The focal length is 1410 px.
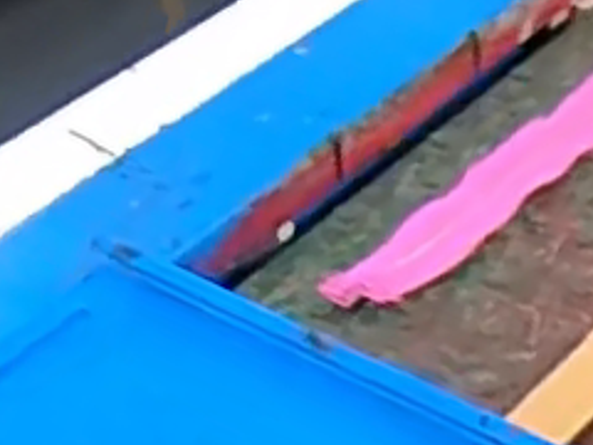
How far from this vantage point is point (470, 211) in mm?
558

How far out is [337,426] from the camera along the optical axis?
0.441 m

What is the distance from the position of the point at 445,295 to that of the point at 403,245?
0.110 ft

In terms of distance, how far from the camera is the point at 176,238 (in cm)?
53.9

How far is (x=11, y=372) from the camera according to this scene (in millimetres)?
483

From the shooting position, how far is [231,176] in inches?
22.37

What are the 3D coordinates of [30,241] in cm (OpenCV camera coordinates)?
(-9.9, 0.7, 53.8)

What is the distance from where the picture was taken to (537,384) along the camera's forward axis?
0.470 meters

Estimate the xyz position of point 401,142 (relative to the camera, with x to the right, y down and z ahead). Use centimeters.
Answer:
(4.5, -3.4, 60.0)

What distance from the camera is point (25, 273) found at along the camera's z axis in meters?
0.517

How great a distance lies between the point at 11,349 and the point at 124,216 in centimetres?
7.7

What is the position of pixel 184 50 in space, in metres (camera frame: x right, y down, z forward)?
(-0.053, -0.081, 0.669)

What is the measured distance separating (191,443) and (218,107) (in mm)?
200

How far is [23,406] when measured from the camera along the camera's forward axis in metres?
0.468

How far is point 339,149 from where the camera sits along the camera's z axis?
1.935 feet
